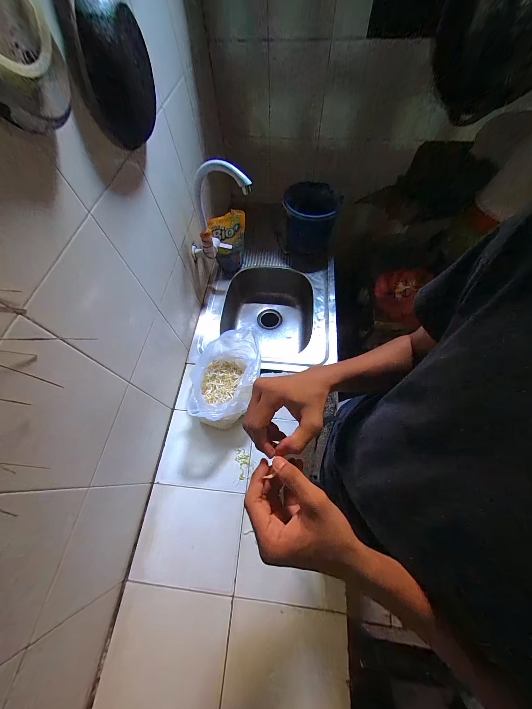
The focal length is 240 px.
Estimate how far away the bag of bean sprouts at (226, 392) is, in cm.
69.9
